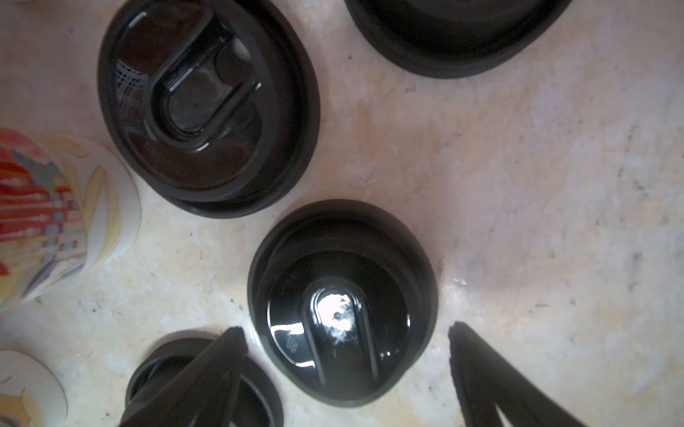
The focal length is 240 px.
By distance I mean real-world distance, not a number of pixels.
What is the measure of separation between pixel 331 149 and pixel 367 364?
91 mm

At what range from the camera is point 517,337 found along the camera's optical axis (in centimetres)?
11.8

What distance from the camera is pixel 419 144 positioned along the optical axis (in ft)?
0.34

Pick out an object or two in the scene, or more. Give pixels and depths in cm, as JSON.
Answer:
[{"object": "black lid", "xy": [342, 302], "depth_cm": 10.0}]

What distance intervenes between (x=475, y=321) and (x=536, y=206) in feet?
0.19

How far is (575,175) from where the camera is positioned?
0.10m

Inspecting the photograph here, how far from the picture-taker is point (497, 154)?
0.10 meters

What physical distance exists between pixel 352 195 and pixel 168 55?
0.283 ft

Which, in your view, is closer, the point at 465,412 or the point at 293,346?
the point at 465,412

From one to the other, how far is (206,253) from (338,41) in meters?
0.11

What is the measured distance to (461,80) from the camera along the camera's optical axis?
0.10 meters

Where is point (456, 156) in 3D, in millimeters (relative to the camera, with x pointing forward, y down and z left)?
(103, -22, -48)

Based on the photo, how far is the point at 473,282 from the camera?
114 mm

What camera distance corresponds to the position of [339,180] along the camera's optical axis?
11.0 cm

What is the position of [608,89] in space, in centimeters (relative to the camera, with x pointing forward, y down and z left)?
(9.4, -4.4, -10.4)

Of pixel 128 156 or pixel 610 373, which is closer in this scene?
pixel 128 156

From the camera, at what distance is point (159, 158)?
95 millimetres
